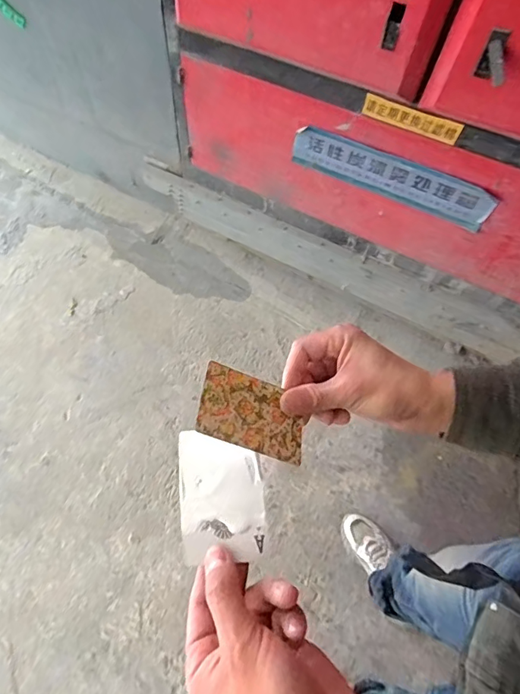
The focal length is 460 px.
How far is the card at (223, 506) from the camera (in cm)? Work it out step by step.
Edges: (186, 430), (195, 567)
Real size ≈ 9.4 cm
Size in pixels = √((195 − 186)² + (567 − 430)²) = 137 px
Distance from the camera = focal length × real size ÷ size in pixels = 460 × 9.4 ÷ 137 = 31.6 cm
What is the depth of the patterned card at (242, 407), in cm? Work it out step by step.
Edges: (201, 395), (302, 431)
Real size ≈ 8.0 cm
Size in pixels = √((302 − 201)² + (431 − 395)²) = 107 px
Distance from the camera = focal length × real size ÷ size in pixels = 460 × 8.0 ÷ 107 = 34.4 cm
